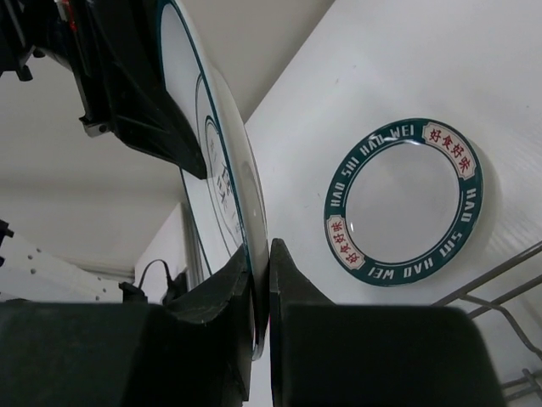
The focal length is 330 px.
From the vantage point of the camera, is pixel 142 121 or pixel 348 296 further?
pixel 348 296

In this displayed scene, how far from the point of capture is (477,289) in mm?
271

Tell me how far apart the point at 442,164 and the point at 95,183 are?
0.683 meters

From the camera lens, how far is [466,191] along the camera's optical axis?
28.8cm

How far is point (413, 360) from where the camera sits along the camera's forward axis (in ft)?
0.098

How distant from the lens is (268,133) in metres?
0.606

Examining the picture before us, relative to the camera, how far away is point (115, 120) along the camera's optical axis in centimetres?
24.5

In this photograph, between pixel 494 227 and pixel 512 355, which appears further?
pixel 494 227

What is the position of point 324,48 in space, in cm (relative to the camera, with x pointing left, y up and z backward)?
(-8.8, 25.6, -54.6)

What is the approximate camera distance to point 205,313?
0.222ft

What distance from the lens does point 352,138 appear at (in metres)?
0.434

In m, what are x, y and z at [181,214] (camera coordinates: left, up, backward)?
(0.211, -0.026, -0.790)

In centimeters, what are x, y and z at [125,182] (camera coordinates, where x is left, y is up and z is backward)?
(32.3, 4.7, -74.5)

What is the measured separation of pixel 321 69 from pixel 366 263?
33.7 cm

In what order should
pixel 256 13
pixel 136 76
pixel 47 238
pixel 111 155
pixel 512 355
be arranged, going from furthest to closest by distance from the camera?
pixel 47 238 → pixel 111 155 → pixel 256 13 → pixel 136 76 → pixel 512 355

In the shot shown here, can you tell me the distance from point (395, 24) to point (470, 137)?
21.4 cm

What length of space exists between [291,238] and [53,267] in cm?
33.3

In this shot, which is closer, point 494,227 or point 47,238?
point 494,227

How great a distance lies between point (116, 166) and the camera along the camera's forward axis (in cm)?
71.1

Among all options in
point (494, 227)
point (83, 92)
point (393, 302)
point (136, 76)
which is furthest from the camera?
point (393, 302)

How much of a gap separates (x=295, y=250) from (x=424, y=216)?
0.189 m

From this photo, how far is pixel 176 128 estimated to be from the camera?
0.734 feet

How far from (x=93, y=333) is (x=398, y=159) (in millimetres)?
364
